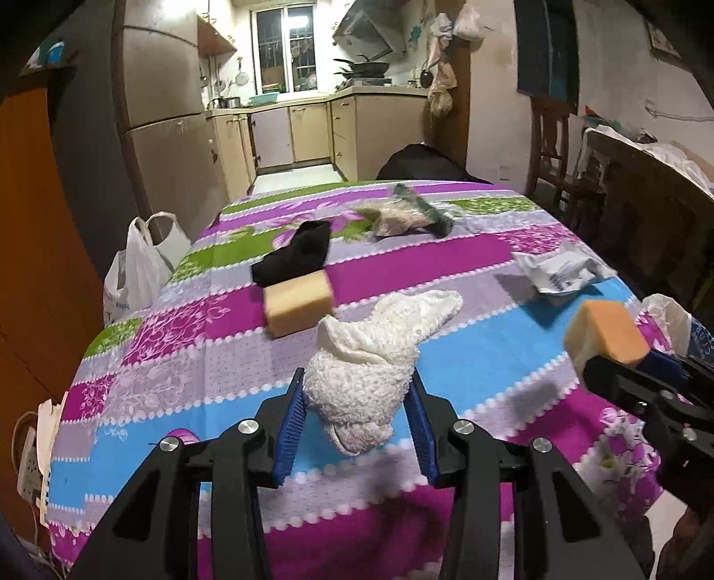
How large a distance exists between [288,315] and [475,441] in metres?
0.152

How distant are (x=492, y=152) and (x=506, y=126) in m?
0.203

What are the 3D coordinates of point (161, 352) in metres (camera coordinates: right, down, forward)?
(-0.168, 0.042, 0.191)

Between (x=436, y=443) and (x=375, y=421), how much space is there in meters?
0.026

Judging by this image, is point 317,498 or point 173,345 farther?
point 173,345

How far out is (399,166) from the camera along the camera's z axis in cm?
128.1

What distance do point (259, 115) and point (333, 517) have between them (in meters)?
3.168

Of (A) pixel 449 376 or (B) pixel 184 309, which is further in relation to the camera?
(B) pixel 184 309

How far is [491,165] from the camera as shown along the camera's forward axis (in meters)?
1.342

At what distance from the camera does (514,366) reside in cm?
17.0

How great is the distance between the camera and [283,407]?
0.090 meters

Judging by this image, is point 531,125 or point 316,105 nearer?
point 531,125

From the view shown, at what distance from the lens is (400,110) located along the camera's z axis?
51.29 inches

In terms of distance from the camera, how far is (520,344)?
18.4 centimetres

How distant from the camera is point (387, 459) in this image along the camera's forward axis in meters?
0.132

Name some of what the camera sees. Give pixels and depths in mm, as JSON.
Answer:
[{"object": "white cloth", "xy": [371, 370], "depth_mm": 98}, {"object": "striped tablecloth", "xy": [513, 321], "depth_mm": 201}]

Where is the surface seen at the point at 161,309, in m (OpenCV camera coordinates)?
(-0.201, 0.006, 0.232)

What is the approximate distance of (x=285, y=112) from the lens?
90.77 inches
